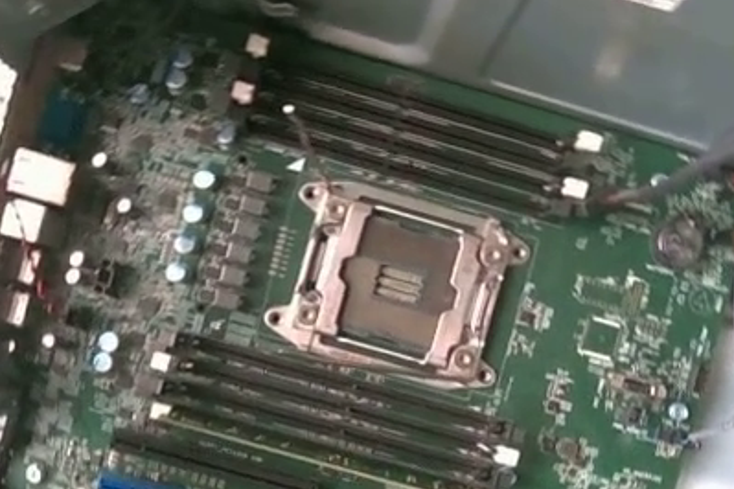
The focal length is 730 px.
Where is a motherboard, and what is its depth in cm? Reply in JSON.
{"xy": [352, 318], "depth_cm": 31.6}
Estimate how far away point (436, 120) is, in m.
0.32
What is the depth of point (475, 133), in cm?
31.7
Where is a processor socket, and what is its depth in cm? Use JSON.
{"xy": [400, 278], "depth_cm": 31.8}
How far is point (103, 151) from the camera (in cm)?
31.5
